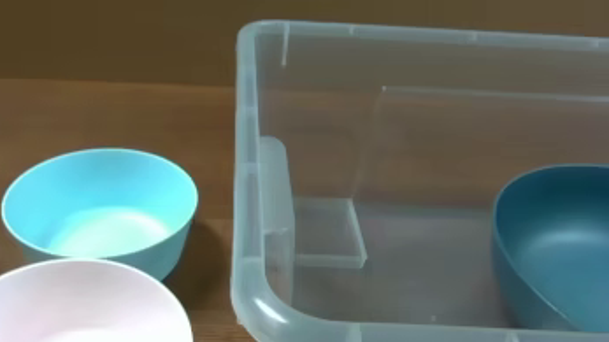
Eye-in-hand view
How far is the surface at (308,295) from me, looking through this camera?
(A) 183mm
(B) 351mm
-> (B)
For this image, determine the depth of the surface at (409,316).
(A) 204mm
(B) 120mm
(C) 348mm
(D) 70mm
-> (C)
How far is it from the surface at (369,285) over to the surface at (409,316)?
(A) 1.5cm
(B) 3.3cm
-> (B)
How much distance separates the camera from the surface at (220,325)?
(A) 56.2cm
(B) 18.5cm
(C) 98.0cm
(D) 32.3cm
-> (D)
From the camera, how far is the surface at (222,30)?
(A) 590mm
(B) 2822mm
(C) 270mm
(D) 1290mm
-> (A)
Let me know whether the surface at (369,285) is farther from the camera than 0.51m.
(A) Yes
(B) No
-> (B)
